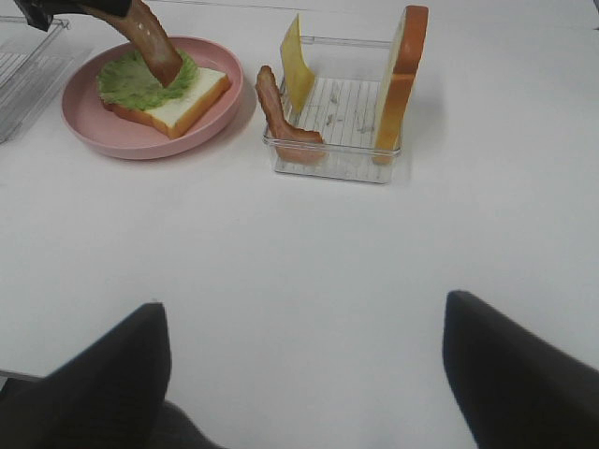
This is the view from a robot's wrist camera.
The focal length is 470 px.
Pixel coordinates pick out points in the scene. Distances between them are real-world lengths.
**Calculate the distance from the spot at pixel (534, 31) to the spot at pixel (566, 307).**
16.7 inches

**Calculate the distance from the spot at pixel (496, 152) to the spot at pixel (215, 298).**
12.7 inches

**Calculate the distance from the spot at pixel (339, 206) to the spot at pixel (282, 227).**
2.4 inches

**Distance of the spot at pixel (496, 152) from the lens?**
19.4 inches

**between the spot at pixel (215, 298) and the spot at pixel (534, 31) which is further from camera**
the spot at pixel (534, 31)

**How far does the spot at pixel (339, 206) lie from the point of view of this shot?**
17.8 inches

